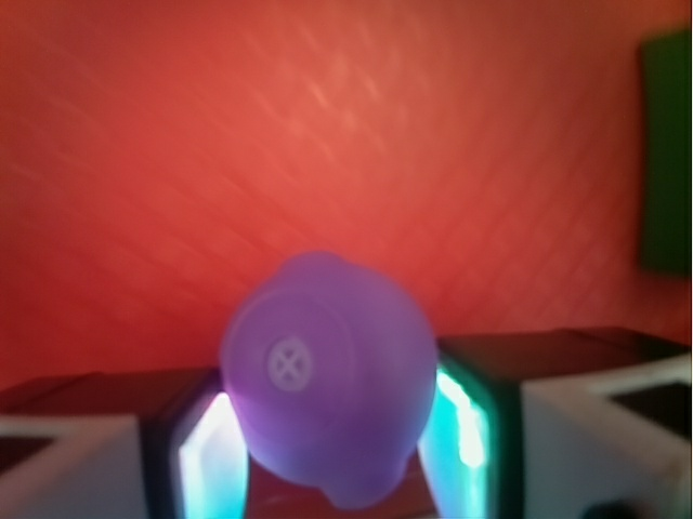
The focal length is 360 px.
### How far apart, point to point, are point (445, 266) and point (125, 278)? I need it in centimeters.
Best guess: 7.3cm.

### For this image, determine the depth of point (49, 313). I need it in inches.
It's 3.0in away.

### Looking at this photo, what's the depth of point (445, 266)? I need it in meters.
The depth is 0.084m.

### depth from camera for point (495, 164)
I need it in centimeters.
Depth: 8.2cm.

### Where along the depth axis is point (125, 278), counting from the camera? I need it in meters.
Somewhere near 0.078m.

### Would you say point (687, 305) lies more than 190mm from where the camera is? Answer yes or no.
No

